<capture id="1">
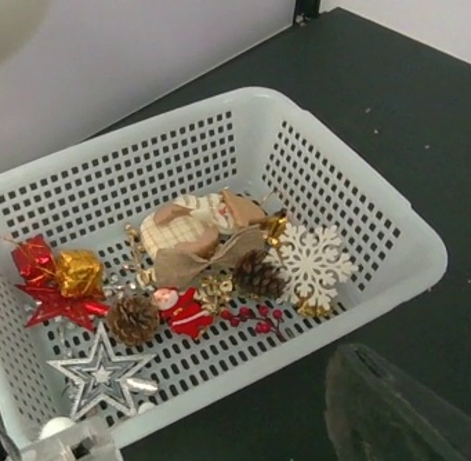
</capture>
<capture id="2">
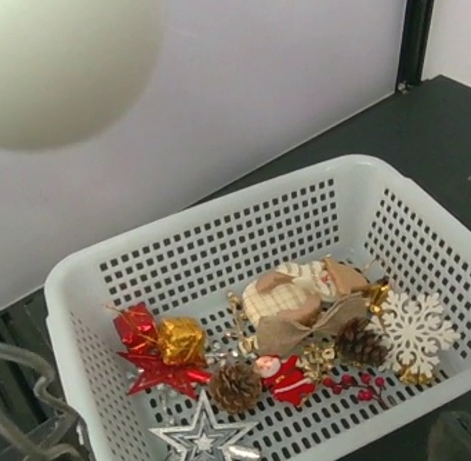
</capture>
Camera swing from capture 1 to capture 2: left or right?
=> Left.
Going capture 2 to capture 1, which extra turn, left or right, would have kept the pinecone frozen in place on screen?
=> Left.
